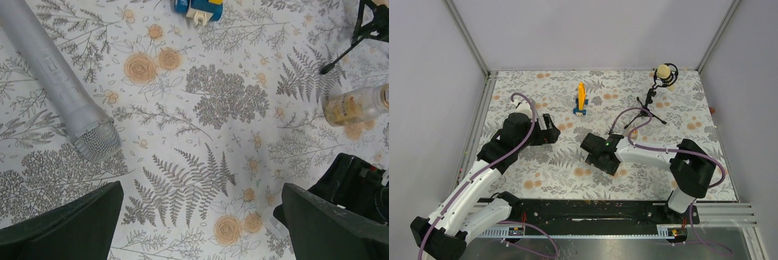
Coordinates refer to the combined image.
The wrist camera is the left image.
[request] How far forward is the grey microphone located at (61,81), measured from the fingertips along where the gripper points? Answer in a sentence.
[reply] The fingertips would come level with the grey microphone located at (61,81) after a forward move of 5.9 in.
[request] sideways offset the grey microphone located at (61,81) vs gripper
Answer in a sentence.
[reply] The lateral move that lines the hand up with the grey microphone located at (61,81) is 5.6 in to the left.
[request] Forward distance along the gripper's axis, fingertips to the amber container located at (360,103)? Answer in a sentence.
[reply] Looking down the gripper's axis, the fingertips are behind the amber container located at (360,103) by 8.9 in.
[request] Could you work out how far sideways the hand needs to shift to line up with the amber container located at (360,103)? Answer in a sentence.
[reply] The sideways correction needed to align the end effector with the amber container located at (360,103) is 8.9 in to the right.
